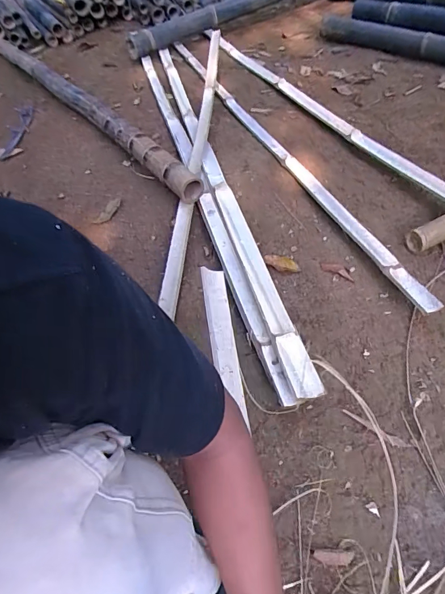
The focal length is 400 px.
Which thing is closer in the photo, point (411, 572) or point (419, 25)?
point (411, 572)

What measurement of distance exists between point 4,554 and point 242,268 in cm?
82.8

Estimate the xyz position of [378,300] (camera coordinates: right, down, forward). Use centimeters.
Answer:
(35.6, 0.9, 91.8)

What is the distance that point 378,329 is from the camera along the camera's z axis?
0.869m

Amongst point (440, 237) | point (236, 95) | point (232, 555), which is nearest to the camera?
point (232, 555)

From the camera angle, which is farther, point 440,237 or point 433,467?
point 440,237

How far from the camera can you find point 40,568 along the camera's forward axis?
18.5 cm

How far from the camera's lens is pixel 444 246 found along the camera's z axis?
3.321 feet

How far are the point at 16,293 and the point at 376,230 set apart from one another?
40.81 inches

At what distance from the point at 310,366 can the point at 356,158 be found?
2.926 feet

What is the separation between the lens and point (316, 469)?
2.237ft

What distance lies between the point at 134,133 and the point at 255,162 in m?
0.386

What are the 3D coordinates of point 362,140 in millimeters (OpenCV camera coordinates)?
(457, -507, 1313)

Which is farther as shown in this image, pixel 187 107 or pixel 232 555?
pixel 187 107

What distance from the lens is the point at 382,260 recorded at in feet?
3.119

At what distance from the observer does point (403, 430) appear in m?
0.719

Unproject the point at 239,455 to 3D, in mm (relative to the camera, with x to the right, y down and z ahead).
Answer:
(15, 139, 353)

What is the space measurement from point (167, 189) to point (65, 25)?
1792 millimetres

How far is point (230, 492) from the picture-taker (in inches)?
13.90

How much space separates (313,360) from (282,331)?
109mm

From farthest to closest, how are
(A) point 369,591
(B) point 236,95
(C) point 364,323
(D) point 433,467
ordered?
(B) point 236,95 > (C) point 364,323 > (D) point 433,467 > (A) point 369,591

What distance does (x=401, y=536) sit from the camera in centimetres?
61.4

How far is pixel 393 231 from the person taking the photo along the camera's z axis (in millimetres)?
1060
